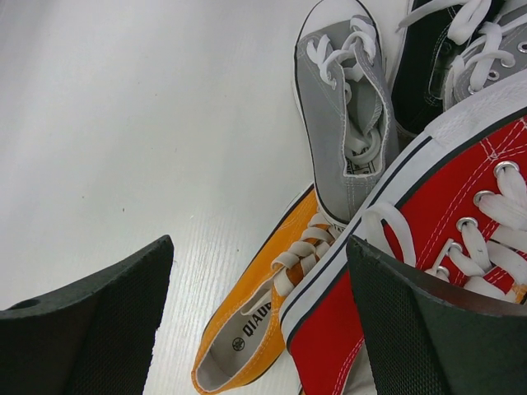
Pushing the orange shoe located at 242,341 away from the grey shoe located at 341,90: left or right, camera view? Answer in JSON.
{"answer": "left"}

If something is placed just right of the orange shoe located at 242,341 in the picture, is it on the side of the orange shoe located at 242,341 that faces the grey shoe located at 341,90? Answer in JSON.
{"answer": "yes"}

If this image loads line by line from the bottom up, which of the orange shoe located at 242,341 or the grey shoe located at 341,90 appears on screen first? Answer in JSON.
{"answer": "the orange shoe"}

